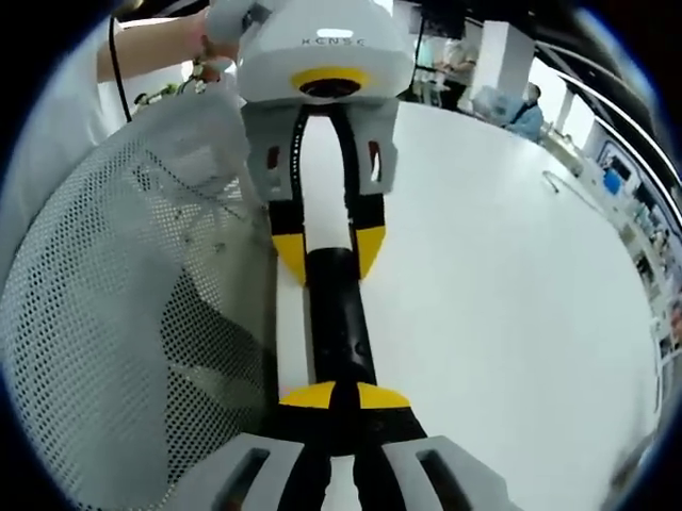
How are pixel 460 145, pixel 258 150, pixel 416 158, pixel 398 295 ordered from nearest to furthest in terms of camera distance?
pixel 258 150 < pixel 398 295 < pixel 416 158 < pixel 460 145

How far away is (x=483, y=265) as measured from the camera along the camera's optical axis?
19.6 centimetres

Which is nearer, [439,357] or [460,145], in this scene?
[439,357]

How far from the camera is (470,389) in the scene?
0.13m

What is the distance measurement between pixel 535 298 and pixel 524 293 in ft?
0.06

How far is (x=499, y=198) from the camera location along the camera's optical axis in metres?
0.27

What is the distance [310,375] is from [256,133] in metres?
0.15

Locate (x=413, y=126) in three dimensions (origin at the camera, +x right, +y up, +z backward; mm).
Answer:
(163, 332, -409)

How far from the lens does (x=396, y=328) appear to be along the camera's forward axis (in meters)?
0.16

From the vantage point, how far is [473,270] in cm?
19.2

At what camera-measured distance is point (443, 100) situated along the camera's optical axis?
5.070 feet

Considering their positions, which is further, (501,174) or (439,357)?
(501,174)

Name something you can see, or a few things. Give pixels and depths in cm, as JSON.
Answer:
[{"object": "remote", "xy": [339, 319], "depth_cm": 14.6}]

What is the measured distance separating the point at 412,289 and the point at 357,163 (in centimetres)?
10.8

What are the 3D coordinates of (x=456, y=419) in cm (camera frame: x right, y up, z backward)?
(8.1, -10.4, -12.0)

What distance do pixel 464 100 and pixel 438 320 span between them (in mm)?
2615

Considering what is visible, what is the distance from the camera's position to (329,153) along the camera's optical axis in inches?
11.84

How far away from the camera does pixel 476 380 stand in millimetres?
135
